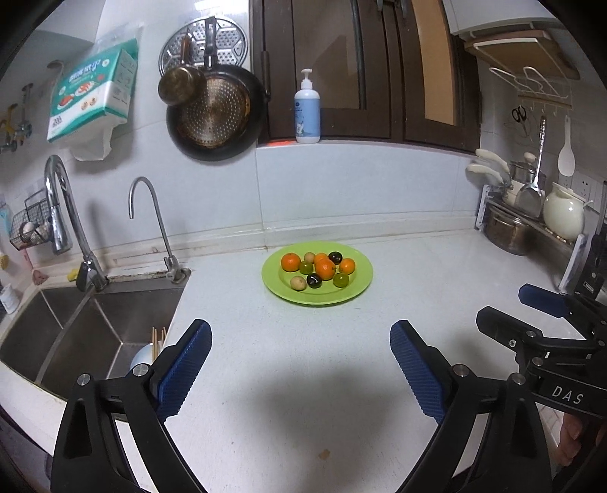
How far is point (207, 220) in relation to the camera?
0.55 m

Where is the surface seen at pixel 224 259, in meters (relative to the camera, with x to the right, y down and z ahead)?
(-0.188, 0.007, 0.552)

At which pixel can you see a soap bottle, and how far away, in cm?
(307, 110), 45.3 cm

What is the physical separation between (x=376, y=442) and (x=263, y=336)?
0.22m

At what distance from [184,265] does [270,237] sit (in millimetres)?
231

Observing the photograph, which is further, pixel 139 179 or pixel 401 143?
pixel 401 143

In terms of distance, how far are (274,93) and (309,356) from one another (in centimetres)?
57.3

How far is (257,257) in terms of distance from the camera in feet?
1.81

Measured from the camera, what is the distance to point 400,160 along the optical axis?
534 mm

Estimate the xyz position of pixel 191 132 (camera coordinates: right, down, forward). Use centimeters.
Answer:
(-22.7, -26.0, 40.0)

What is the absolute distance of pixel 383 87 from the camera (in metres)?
0.48

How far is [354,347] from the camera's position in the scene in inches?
12.29

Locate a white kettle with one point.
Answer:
(563, 216)

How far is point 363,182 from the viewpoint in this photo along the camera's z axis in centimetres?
55.6

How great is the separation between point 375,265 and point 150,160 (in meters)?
0.58

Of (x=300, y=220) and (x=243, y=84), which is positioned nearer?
(x=243, y=84)

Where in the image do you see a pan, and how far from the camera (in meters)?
(214, 114), 0.388 meters

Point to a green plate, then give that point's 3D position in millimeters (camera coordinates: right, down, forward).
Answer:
(357, 292), at (98, 62, 390)

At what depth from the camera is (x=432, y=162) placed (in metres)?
0.54

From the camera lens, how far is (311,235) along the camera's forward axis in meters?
0.59

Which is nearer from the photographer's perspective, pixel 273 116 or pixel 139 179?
pixel 139 179

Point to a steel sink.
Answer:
[95, 326]
